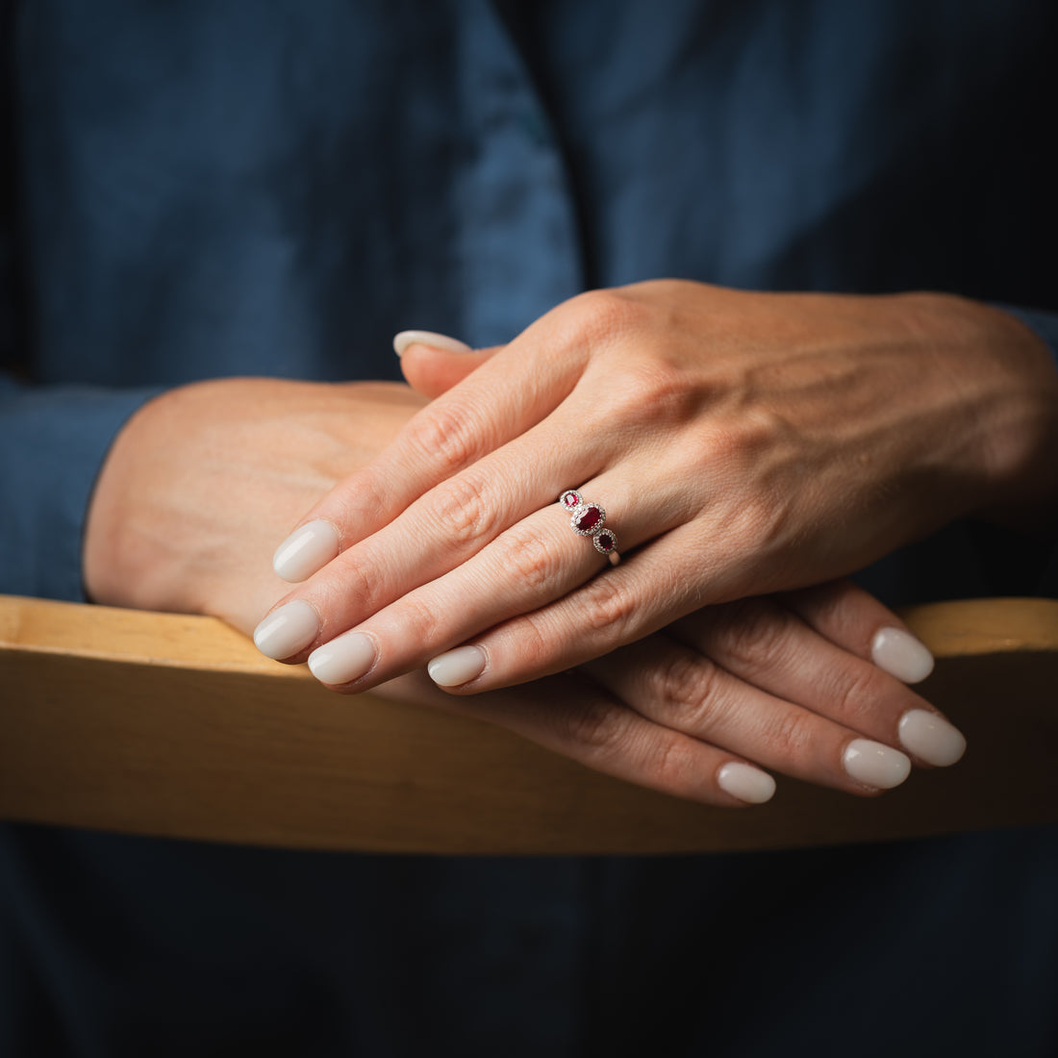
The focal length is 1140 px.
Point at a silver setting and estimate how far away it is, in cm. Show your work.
Pixel: (596, 529)
Endpoints: (565, 491), (619, 561)
Size in the image = √((619 - 565)² + (561 - 491)²) = 88 px
Actual size ≈ 1.8 cm
Distance = focal length × actual size / size in the image = 1140 × 1.8 / 88 = 23.3 cm
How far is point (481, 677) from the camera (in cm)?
22.1
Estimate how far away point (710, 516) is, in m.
0.24
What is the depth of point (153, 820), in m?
0.23
